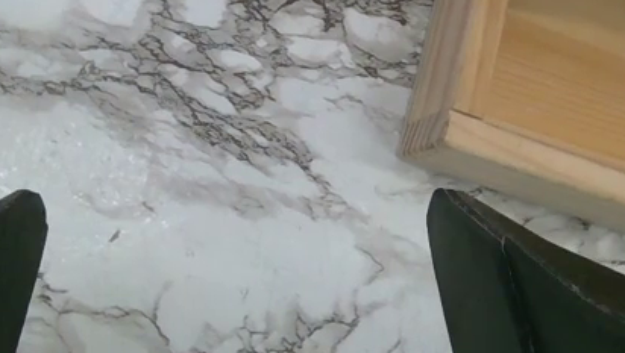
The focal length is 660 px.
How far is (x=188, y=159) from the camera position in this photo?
11.99 inches

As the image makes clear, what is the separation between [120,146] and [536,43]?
22.4 centimetres

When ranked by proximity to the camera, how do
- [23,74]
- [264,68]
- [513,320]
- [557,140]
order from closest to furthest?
[513,320]
[23,74]
[264,68]
[557,140]

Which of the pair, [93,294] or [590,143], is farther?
[590,143]

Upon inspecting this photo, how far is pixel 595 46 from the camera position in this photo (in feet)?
1.20

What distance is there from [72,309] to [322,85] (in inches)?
6.15

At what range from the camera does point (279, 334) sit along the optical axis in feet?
1.01

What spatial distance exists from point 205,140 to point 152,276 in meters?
0.07

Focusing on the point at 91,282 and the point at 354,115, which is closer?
the point at 91,282

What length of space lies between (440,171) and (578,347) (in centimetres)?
24.7

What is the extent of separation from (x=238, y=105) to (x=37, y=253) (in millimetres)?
182

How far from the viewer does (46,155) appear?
11.31 inches

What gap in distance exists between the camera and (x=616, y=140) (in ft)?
1.19

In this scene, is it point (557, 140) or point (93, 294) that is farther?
point (557, 140)

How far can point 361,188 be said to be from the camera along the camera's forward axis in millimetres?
327

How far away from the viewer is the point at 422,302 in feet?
1.08

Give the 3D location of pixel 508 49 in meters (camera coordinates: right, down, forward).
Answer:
(0.104, -0.068, 0.351)

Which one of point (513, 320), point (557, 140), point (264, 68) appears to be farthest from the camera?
point (557, 140)

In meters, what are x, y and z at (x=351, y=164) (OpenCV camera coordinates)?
(0.018, -0.006, 0.326)

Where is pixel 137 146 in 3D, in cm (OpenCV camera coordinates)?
(-8.1, -1.4, 29.9)

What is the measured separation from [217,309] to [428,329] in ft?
0.34

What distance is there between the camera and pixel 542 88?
1.162ft

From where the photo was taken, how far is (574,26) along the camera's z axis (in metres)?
0.36
